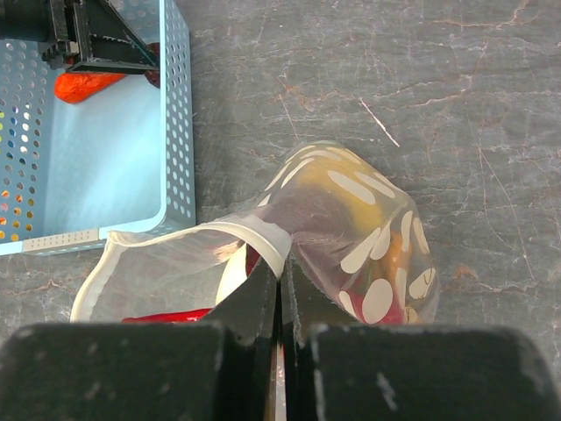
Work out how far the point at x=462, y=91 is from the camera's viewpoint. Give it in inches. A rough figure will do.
15 inches

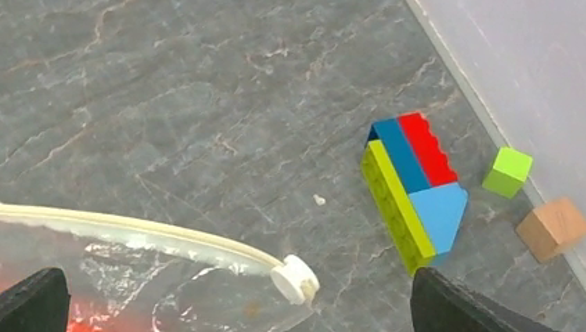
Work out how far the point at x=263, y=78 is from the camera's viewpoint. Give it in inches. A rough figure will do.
20 inches

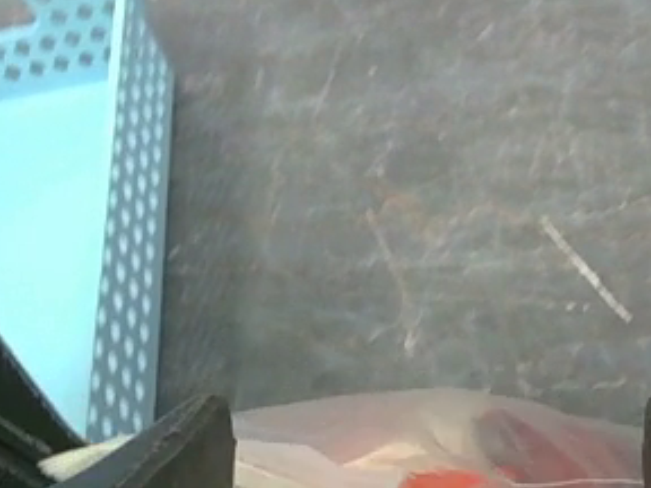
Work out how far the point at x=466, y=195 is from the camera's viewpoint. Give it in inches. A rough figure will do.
19 inches

